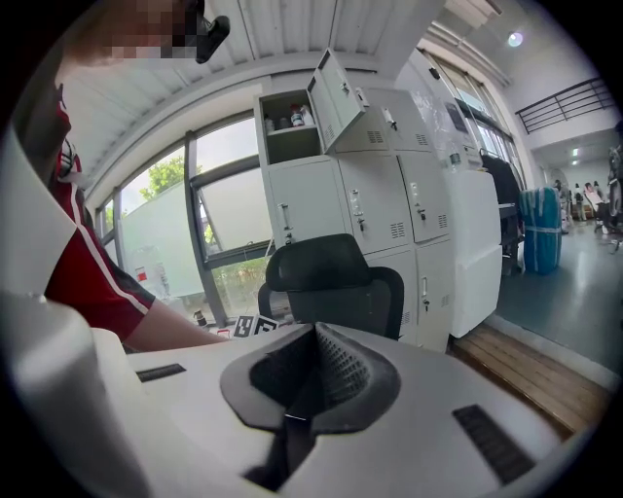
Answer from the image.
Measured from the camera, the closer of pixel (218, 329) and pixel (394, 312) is pixel (394, 312).
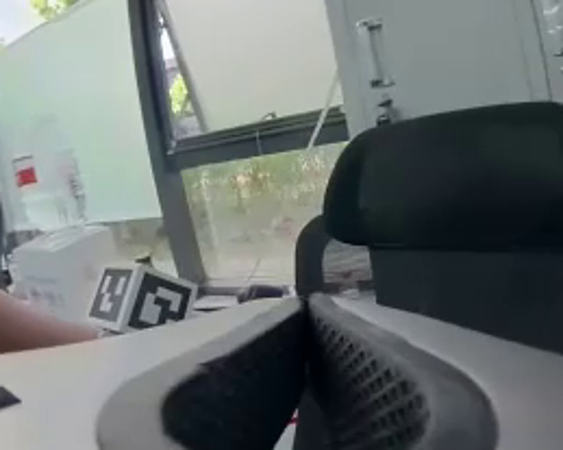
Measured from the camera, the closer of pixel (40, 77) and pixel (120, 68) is pixel (120, 68).
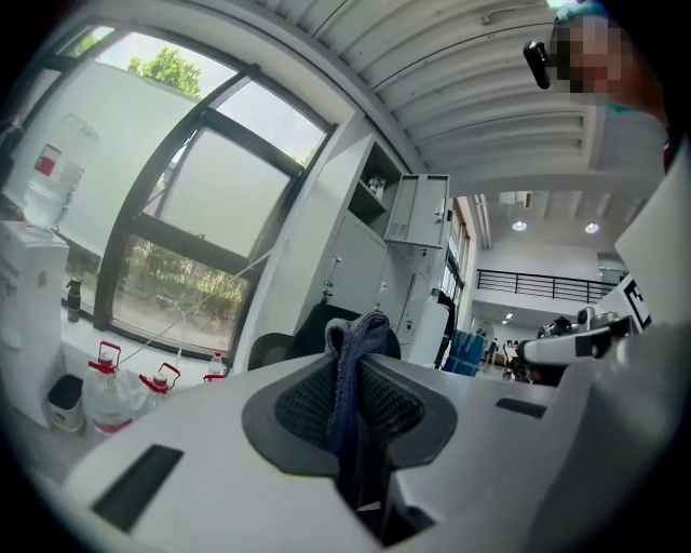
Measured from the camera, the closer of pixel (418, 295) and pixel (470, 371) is pixel (418, 295).
